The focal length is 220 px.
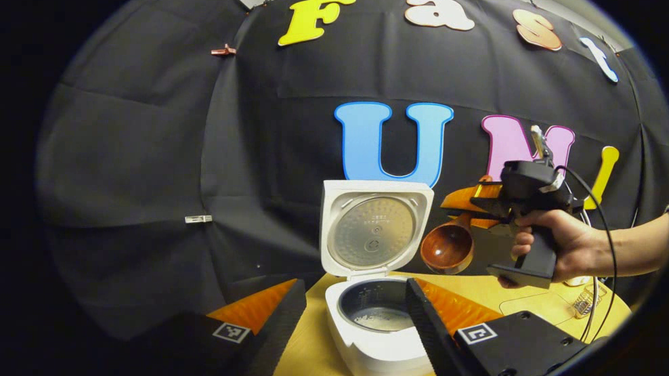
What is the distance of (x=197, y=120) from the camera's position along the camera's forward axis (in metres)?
0.63

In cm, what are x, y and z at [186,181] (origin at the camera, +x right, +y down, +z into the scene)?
(-50.5, -2.1, 61.5)

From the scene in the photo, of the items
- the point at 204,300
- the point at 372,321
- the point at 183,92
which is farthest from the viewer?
the point at 204,300

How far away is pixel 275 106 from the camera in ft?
2.18

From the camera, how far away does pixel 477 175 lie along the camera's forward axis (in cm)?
52.6

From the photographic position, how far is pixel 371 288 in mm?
469

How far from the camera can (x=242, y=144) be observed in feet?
2.39

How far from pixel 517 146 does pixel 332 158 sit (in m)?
0.57

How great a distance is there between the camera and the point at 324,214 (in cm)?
39.1

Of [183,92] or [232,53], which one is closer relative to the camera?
[183,92]

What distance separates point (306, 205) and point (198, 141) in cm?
46.9

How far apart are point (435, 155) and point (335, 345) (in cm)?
61.6

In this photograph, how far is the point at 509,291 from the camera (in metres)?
0.50

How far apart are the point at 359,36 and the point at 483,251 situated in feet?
3.03

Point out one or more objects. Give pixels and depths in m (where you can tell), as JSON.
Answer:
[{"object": "rice cooker", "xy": [376, 316], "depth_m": 0.444}, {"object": "wooden spoon", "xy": [447, 248]}, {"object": "pale wood-grain worktop", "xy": [324, 375]}]

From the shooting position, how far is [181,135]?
57.9 cm

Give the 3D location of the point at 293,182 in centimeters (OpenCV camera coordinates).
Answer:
(-13.8, -2.0, 71.9)

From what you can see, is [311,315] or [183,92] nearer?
[311,315]
